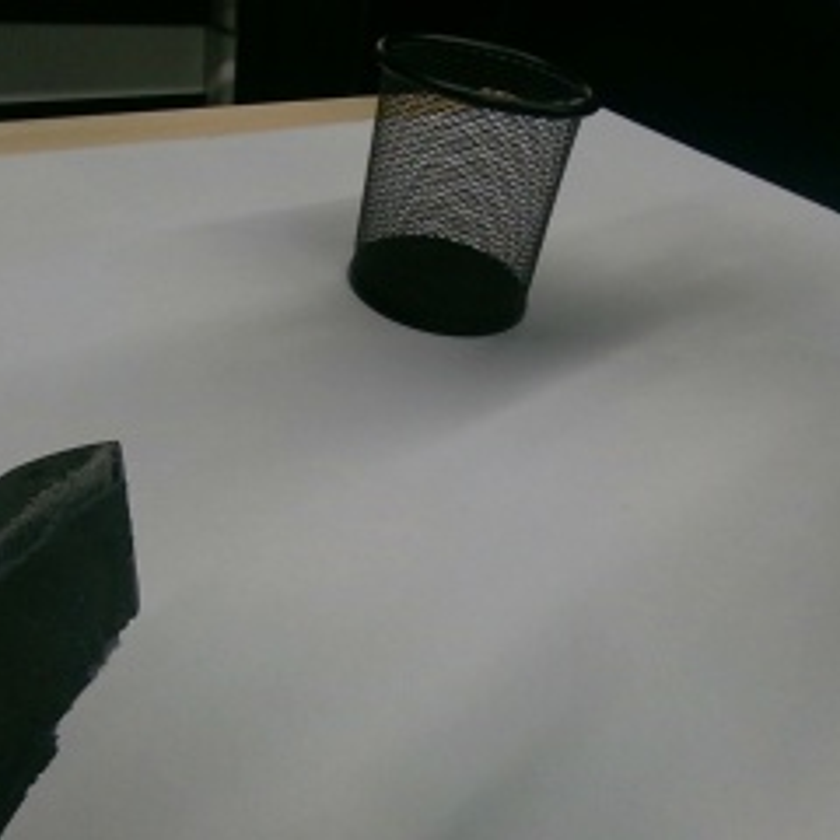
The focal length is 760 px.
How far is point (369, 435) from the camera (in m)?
0.260
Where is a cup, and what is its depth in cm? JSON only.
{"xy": [481, 110], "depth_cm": 26.8}
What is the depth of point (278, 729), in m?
0.171
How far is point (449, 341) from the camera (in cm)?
32.0
